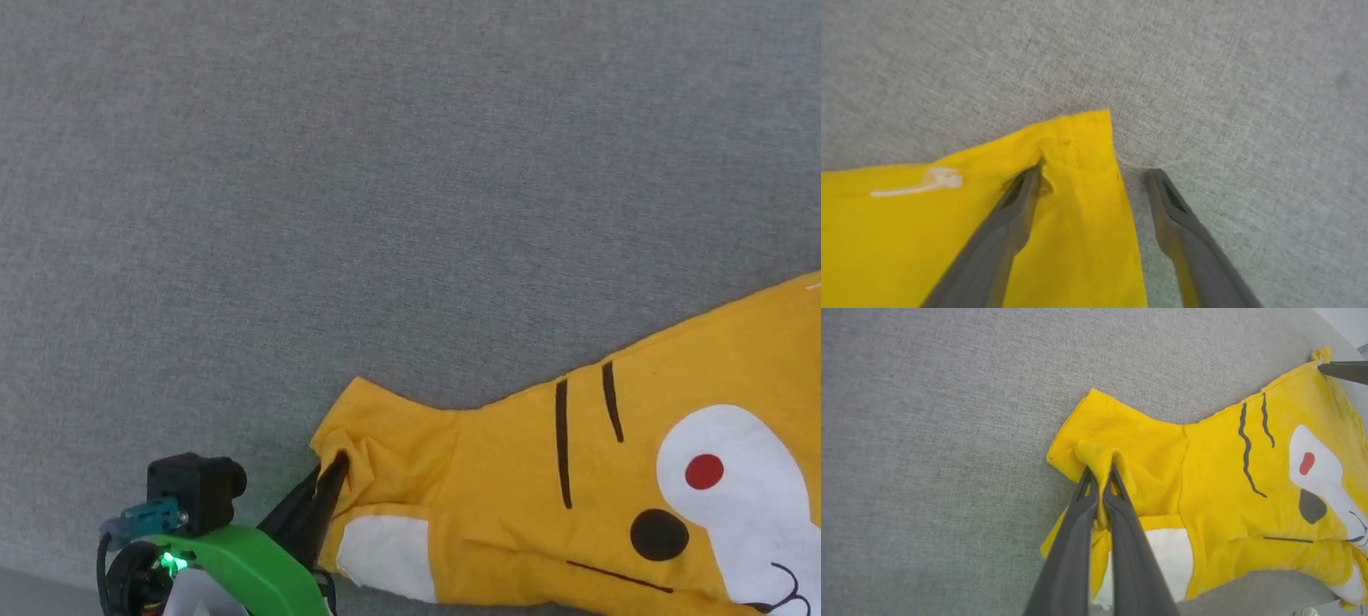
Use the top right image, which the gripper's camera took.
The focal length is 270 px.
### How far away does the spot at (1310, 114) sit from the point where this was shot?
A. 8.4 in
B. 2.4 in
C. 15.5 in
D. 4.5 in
D.

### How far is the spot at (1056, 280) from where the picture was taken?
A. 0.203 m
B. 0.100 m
B.

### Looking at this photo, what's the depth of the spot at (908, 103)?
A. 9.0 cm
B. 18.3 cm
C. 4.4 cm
A.

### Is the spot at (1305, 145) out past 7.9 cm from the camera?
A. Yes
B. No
A.

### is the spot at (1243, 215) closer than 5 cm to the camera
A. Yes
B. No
B.

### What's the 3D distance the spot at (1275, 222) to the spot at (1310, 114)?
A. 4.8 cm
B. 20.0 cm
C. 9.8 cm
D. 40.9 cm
A.

